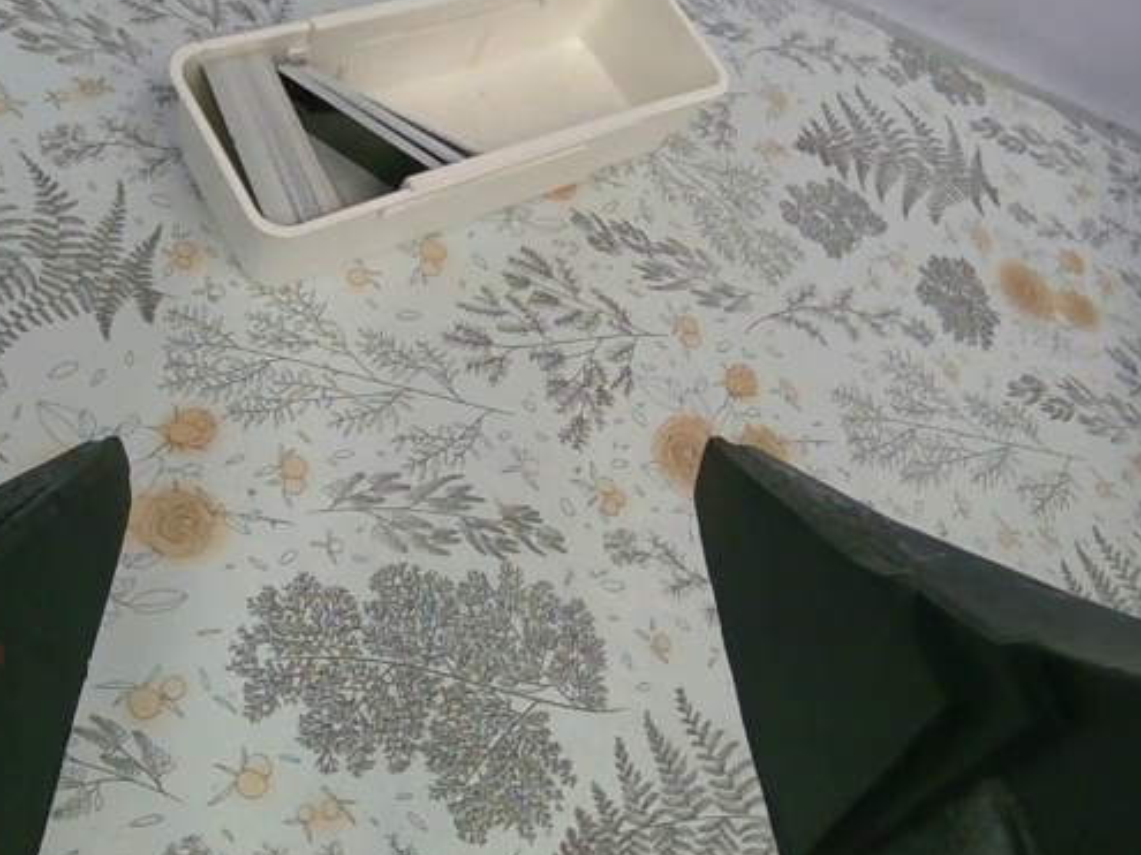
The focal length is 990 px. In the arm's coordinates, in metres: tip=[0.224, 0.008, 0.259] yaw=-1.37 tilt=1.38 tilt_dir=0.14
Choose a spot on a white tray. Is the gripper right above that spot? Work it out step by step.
White tray: at (554, 65)
Going straight down, the gripper lands at: (215, 703)
Error right in the image ≈ 0.148 m
Error up in the image ≈ 0.342 m
Image right, in the arm's axes = (cos(yaw), sin(yaw)) = (cos(-1.37), sin(-1.37)) = (0.199, -0.980)
Image up, in the arm's axes = (-sin(yaw), cos(yaw)) = (0.980, 0.199)
Move = error right × image right + error up × image up = 0.148 × (0.199, -0.980) + 0.342 × (0.980, 0.199) = (0.365, -0.077) m
Target = tip + move = (0.224, 0.008) + (0.365, -0.077) = (0.589, -0.069) m
Distance to move = √(0.365² + (-0.077)²) = 0.373 m
Lined up (within 0.02 m)? 0.373 ≥ 0.02, so no
